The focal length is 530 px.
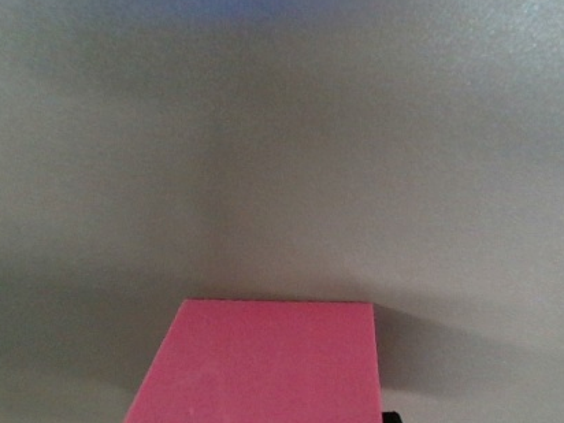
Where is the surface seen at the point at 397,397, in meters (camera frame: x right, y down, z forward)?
(0.039, 0.063, 0.174)

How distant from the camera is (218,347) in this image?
146 mm

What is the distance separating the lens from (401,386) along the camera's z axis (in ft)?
0.565

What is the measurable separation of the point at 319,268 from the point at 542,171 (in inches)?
2.67

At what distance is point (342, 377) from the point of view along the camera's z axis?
0.133 meters

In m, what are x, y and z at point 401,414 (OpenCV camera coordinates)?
(0.041, 0.069, 0.177)

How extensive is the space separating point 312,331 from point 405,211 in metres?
0.043

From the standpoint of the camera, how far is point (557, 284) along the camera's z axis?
152 millimetres

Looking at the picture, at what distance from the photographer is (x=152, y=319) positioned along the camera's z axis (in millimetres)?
174

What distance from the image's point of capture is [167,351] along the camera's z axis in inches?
5.70

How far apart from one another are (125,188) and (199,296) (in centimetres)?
4.1

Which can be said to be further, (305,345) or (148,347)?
(148,347)

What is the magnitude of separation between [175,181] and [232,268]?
3.2cm

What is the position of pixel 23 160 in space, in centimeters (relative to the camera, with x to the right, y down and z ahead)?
(-7.5, -1.5, 15.8)

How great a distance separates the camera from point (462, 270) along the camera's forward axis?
154 mm

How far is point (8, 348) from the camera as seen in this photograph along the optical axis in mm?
186

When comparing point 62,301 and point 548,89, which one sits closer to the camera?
point 548,89

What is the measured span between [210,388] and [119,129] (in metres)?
0.075

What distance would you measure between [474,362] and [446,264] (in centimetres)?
3.7

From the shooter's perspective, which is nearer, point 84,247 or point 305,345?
point 305,345

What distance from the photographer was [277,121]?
0.144 m
